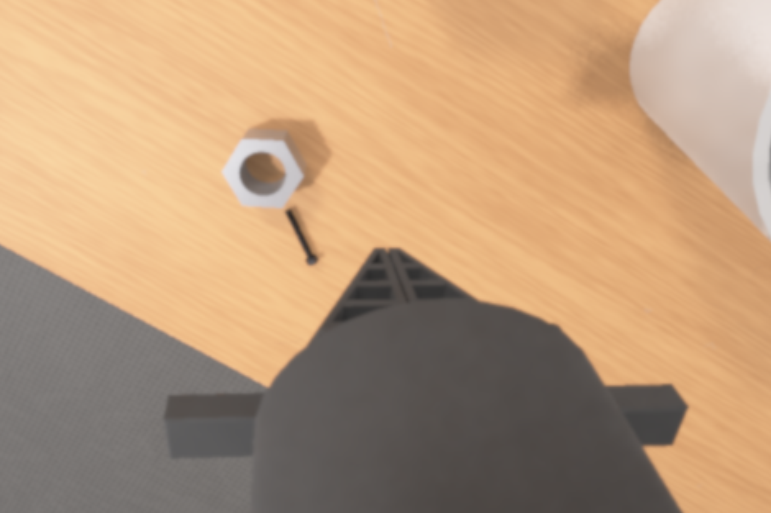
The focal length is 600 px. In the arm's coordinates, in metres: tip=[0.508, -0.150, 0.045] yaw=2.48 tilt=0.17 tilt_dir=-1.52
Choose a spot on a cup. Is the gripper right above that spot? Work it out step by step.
Cup: at (737, 86)
Going straight down, the gripper lands at: (375, 154)
Offset right in the image ≈ 0.075 m
Offset up in the image ≈ 0.043 m
Image right, in the arm's axes = (cos(yaw), sin(yaw)) = (cos(2.48), sin(2.48)) = (-0.789, 0.614)
Image up, in the arm's axes = (-sin(yaw), cos(yaw)) = (-0.614, -0.789)
Move = offset right × image right + offset up × image up = 0.075 × (-0.789, 0.614) + 0.043 × (-0.614, -0.789) = (-0.086, 0.012) m
Target = tip + move = (0.508, -0.150) + (-0.086, 0.012) = (0.422, -0.138) m
Distance to move = √((-0.086)² + 0.012²) = 0.087 m
Lined up (within 0.02 m)? 0.087 ≥ 0.02, so no
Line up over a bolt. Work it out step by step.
Bolt: at (301, 238)
Going straight down, the gripper lands at: (375, 154)
Offset right in the image ≈ -0.028 m
Offset up in the image ≈ -0.034 m
Image right, in the arm's axes = (cos(yaw), sin(yaw)) = (cos(2.48), sin(2.48)) = (-0.789, 0.614)
Image up, in the arm's axes = (-sin(yaw), cos(yaw)) = (-0.614, -0.789)
Move = offset right × image right + offset up × image up = -0.028 × (-0.789, 0.614) + (-0.034) × (-0.614, -0.789) = (0.043, 0.010) m
Target = tip + move = (0.508, -0.150) + (0.043, 0.010) = (0.551, -0.140) m
Distance to move = √(0.043² + 0.010²) = 0.044 m
Lined up before moving (within 0.02 m)? 0.044 ≥ 0.02, so no
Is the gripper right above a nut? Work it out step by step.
Nut: at (256, 187)
Going straight down, the gripper lands at: (375, 154)
Offset right in the image ≈ -0.044 m
Offset up in the image ≈ -0.012 m
Image right, in the arm's axes = (cos(yaw), sin(yaw)) = (cos(2.48), sin(2.48)) = (-0.789, 0.614)
Image up, in the arm's axes = (-sin(yaw), cos(yaw)) = (-0.614, -0.789)
Move = offset right × image right + offset up × image up = -0.044 × (-0.789, 0.614) + (-0.012) × (-0.614, -0.789) = (0.042, -0.018) m
Target = tip + move = (0.508, -0.150) + (0.042, -0.018) = (0.550, -0.168) m
Distance to move = √(0.042² + (-0.018)²) = 0.046 m
Lined up (within 0.02 m)? 0.046 ≥ 0.02, so no
